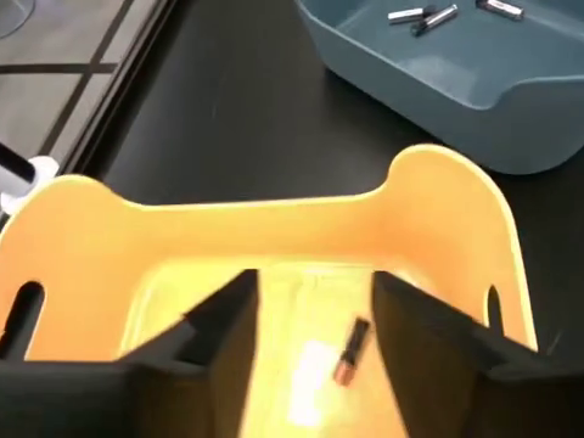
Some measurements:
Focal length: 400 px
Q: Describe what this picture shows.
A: An open gripper is above a yellow-orange bin with a small battery-like cylinder in it, and a blue-grey bin with a few more small cylinders sits behind it on a black surface.
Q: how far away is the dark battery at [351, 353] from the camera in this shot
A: 25.5cm
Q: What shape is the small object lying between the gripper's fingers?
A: It is a thin cylinder.
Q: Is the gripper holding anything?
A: No, its fingers are open and nothing is held between them.
